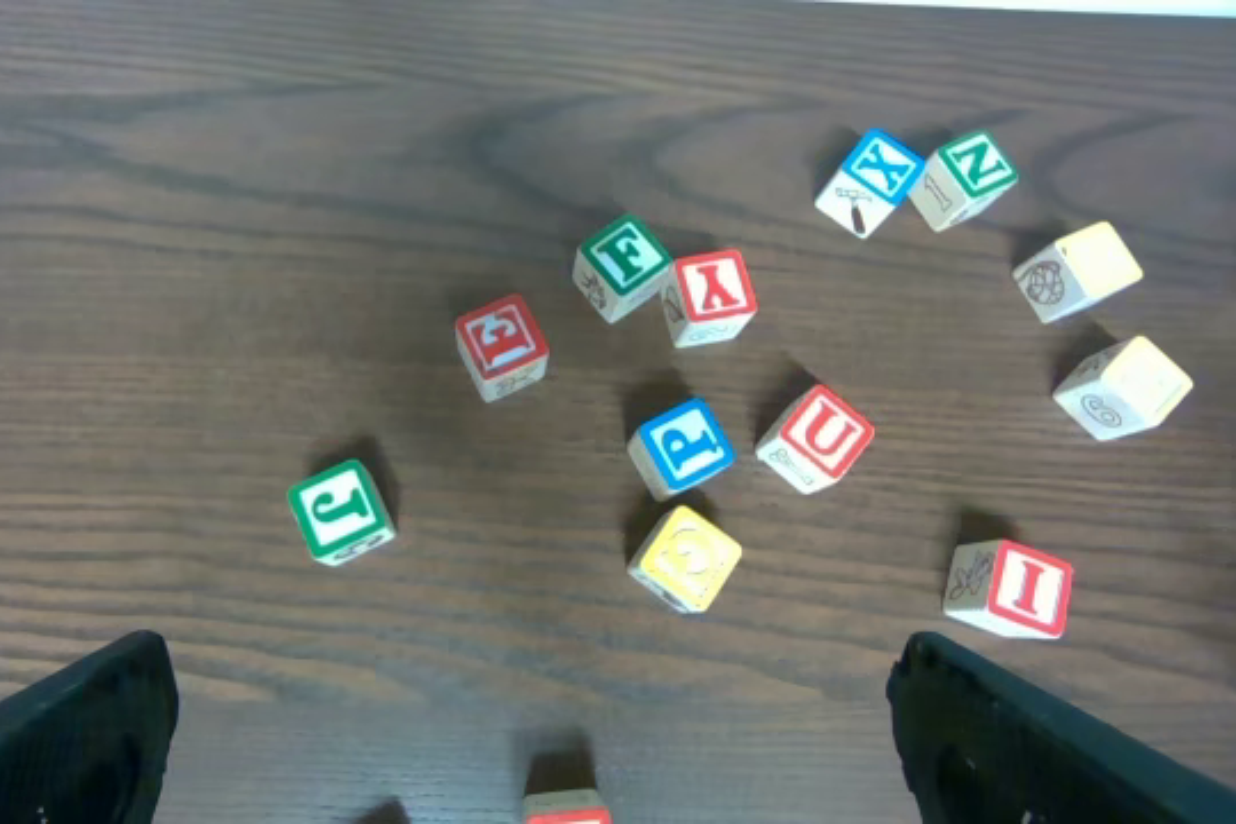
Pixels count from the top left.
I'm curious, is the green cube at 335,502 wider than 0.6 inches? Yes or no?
Yes.
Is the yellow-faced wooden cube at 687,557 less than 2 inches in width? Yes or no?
Yes.
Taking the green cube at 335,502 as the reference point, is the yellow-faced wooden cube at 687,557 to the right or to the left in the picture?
Right.
